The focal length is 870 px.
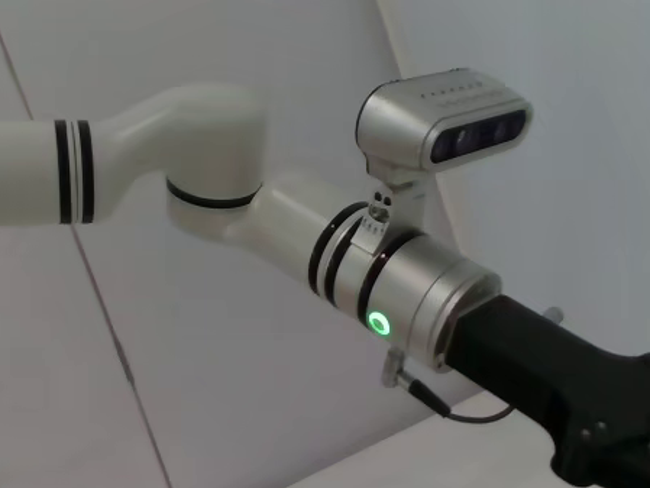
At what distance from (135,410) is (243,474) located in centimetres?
13.6

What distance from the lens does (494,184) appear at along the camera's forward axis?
950 millimetres

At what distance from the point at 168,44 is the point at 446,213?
0.371 m

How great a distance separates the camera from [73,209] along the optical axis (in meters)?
0.535

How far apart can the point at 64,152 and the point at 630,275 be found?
0.546 m

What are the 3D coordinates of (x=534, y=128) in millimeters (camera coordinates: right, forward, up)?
(208, 873, 115)

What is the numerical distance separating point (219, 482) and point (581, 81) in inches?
21.08

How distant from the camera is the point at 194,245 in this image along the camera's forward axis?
901mm

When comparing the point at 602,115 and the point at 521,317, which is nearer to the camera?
the point at 521,317

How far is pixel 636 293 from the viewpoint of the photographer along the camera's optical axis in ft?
2.732

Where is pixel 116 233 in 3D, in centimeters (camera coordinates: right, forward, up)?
(-20.6, 86.9, 1.0)

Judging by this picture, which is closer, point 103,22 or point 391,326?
point 391,326

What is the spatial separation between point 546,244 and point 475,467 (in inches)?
9.49

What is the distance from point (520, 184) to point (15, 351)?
0.528 metres

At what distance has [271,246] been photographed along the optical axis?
0.579 meters

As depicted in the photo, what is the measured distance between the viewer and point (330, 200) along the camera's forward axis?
0.568 meters

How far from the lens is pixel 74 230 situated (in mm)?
851

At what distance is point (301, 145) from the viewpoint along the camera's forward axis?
0.951 meters

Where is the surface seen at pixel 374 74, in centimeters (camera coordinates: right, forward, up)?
(5.5, 98.7, 19.1)

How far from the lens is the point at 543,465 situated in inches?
31.54

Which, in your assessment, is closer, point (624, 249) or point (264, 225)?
point (264, 225)
